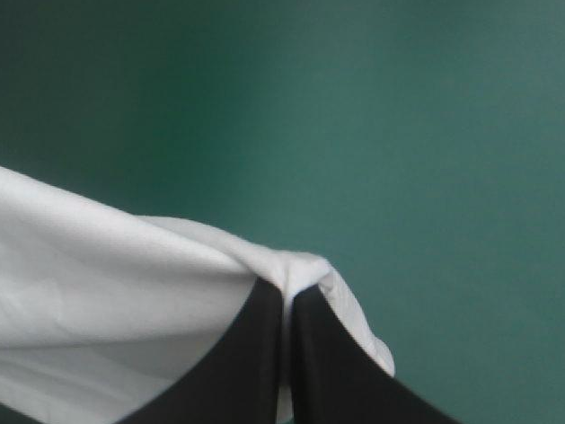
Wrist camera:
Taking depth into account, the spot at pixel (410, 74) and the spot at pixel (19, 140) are 42 cm apart.
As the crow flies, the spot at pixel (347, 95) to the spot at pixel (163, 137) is 20 cm.
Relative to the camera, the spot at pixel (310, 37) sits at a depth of 49 cm.
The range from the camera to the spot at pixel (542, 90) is 46 cm.
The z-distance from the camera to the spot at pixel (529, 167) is 44 cm.
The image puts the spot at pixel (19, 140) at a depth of 47 cm.
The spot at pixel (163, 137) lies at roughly 46 cm from the camera.
